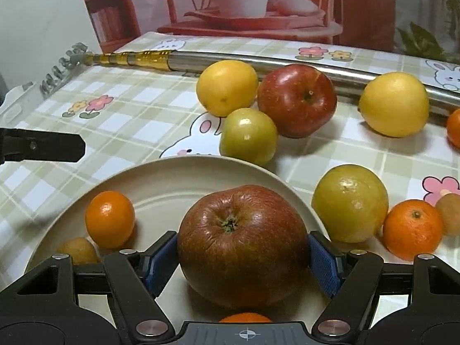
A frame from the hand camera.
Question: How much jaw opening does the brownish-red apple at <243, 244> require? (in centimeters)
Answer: 5.4 cm

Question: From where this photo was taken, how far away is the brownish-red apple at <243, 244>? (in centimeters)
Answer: 11.5 cm

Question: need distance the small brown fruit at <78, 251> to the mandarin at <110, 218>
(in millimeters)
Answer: 31 mm

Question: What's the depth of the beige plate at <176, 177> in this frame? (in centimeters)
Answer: 22.2 cm

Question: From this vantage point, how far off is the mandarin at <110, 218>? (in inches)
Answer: 7.1 in

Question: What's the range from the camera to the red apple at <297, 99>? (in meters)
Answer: 0.239 m

